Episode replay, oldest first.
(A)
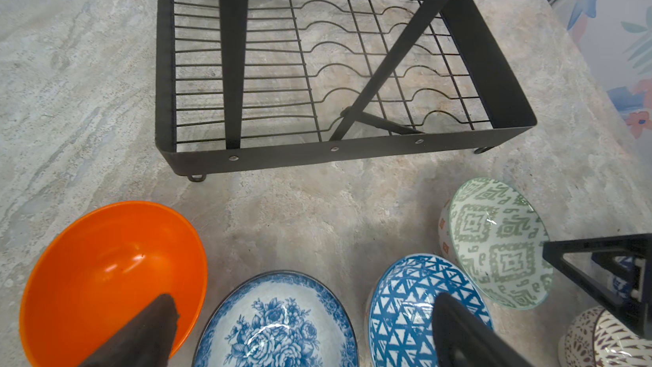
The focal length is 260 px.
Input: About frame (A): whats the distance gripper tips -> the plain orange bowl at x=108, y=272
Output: 19.8cm
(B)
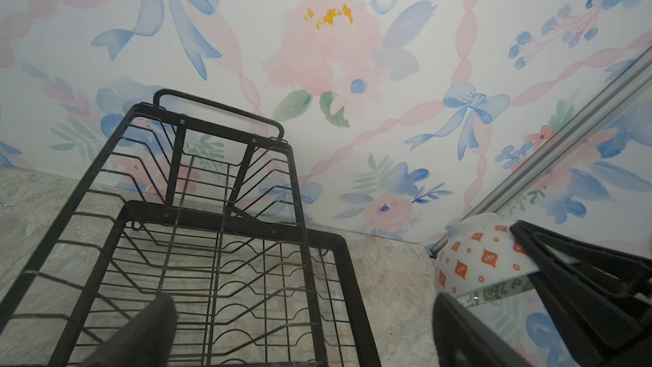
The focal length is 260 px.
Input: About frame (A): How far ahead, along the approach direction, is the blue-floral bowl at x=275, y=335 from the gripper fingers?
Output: 8.1cm
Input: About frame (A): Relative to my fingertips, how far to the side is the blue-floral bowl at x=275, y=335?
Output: 2.3cm left
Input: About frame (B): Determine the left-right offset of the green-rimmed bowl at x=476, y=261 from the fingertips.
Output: 13.6cm right
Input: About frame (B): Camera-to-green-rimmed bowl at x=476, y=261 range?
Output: 20.5cm
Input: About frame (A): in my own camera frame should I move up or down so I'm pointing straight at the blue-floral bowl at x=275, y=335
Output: Down
